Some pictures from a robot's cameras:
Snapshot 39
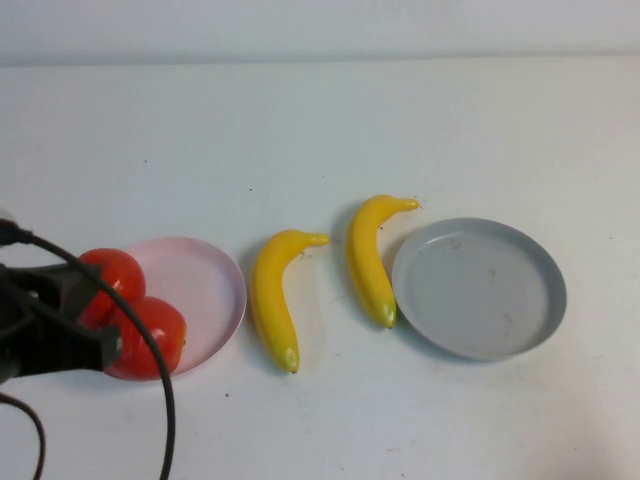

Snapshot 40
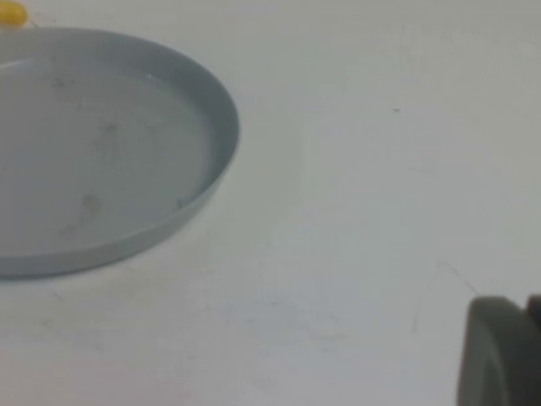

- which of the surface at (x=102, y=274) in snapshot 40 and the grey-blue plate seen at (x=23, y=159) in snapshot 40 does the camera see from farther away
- the grey-blue plate seen at (x=23, y=159) in snapshot 40
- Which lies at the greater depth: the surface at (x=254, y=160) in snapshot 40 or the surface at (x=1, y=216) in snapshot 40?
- the surface at (x=254, y=160) in snapshot 40
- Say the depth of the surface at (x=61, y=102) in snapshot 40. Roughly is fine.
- 0.39 m
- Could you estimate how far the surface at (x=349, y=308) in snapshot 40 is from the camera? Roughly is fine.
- 0.30 m
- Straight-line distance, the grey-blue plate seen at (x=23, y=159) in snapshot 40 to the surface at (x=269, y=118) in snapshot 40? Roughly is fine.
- 0.13 m
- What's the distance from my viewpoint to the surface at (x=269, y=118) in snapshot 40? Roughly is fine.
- 0.40 m
